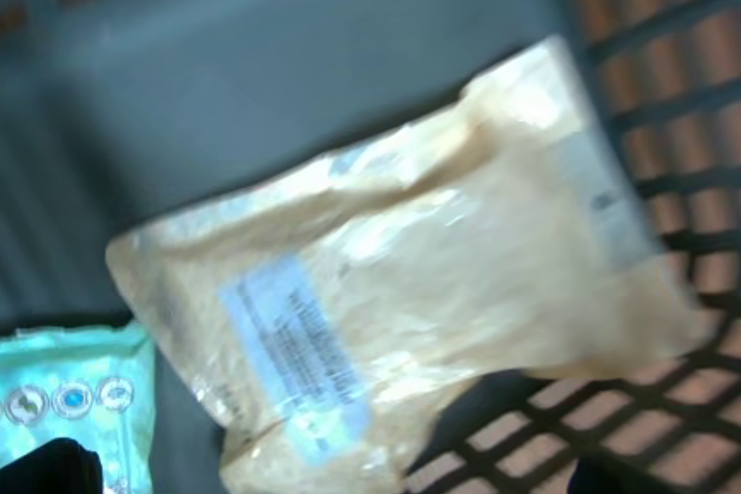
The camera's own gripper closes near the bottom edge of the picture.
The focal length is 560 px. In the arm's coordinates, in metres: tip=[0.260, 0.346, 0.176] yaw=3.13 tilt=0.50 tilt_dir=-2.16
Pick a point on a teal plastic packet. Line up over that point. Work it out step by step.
Teal plastic packet: at (52, 383)
Where the gripper would land: (236, 350)
Error right in the image ≈ -0.068 m
Error up in the image ≈ -0.012 m
Image right, in the arm's axes = (cos(yaw), sin(yaw)) = (cos(3.13), sin(3.13)) = (-1.000, 0.012)
Image up, in the arm's axes = (-sin(yaw), cos(yaw)) = (-0.012, -1.000)
Move = error right × image right + error up × image up = -0.068 × (-1.000, 0.012) + (-0.012) × (-0.012, -1.000) = (0.068, 0.011) m
Target = tip + move = (0.260, 0.346) + (0.068, 0.011) = (0.328, 0.357) m
Distance to move = √(0.068² + 0.011²) = 0.069 m
Lined up already (within 0.02 m)? 0.069 ≥ 0.02, so no
